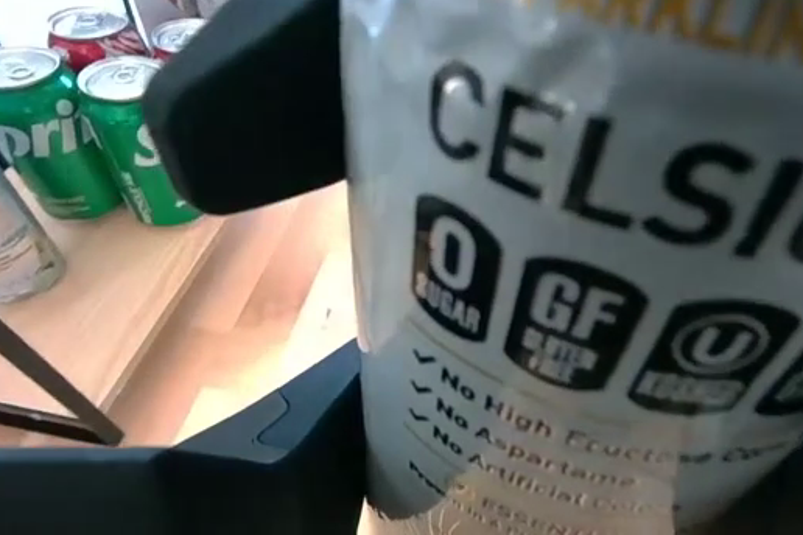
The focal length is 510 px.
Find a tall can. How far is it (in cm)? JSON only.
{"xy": [22, 92], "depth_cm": 32.2}
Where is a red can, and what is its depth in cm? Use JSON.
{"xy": [91, 34], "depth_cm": 34.9}
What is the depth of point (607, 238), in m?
0.043
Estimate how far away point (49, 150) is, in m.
0.349
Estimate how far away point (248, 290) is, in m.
0.447
